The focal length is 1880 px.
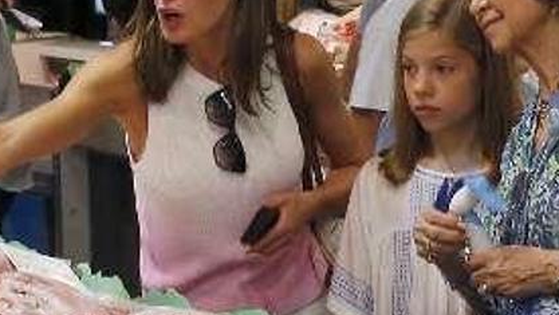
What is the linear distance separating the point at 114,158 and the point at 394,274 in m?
4.19

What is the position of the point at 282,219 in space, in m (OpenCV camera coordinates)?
(0.01, 0.13, 4.00)

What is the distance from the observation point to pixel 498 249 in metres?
3.49

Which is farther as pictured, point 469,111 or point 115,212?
point 115,212

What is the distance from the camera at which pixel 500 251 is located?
3.48m

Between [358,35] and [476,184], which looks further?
[358,35]

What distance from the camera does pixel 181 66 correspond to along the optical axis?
162 inches

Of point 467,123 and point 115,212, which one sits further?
point 115,212

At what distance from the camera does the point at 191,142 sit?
4055mm

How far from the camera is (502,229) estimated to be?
3603 mm

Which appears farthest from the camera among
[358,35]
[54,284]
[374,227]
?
[358,35]

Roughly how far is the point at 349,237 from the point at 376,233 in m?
0.08

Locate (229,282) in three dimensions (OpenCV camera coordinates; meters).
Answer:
(-0.11, 0.27, 4.11)

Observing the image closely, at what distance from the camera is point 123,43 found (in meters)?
4.24

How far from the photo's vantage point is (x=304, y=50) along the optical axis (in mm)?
4210

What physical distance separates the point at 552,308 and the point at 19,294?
98cm

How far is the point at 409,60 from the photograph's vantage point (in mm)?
3872

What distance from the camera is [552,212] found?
3468mm

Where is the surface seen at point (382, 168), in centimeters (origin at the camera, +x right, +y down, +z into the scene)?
(22, 2, 399)

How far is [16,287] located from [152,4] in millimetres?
1092

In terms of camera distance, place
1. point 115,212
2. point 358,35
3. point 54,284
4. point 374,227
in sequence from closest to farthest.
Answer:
1. point 54,284
2. point 374,227
3. point 358,35
4. point 115,212

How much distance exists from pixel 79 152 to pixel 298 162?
403 cm

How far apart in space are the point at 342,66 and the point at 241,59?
2.60 meters
